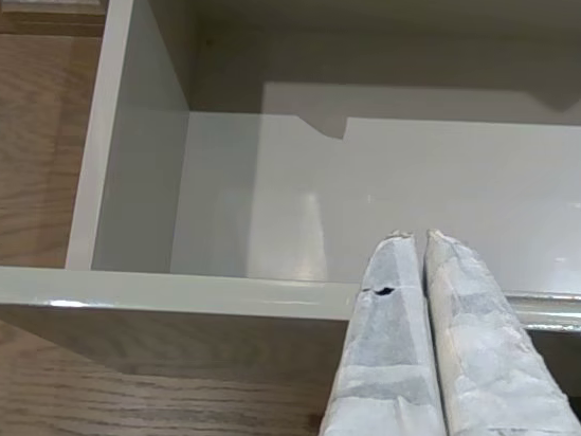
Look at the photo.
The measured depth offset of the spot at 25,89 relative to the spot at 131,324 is 0.762 meters.
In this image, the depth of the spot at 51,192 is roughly 1.051 meters.
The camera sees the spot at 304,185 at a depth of 0.582 meters.
